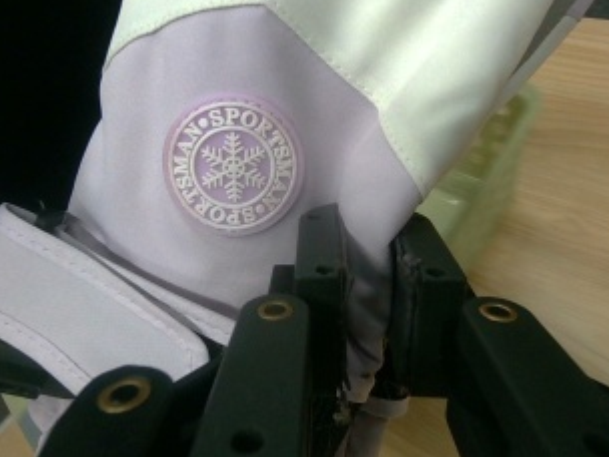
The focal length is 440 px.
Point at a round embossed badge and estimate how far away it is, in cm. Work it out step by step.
Location: (235, 167)
Edges: (205, 107), (265, 227)
Span in pixels = sqrt((265 - 205)^2 + (227 - 107)^2) = 134 px
Real span: about 2.8 cm
Depth = focal length * real span / span in pixels = 440 * 2.8 / 134 = 9.2 cm
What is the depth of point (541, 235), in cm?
27.1
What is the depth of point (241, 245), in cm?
9.6
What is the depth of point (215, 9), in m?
0.088
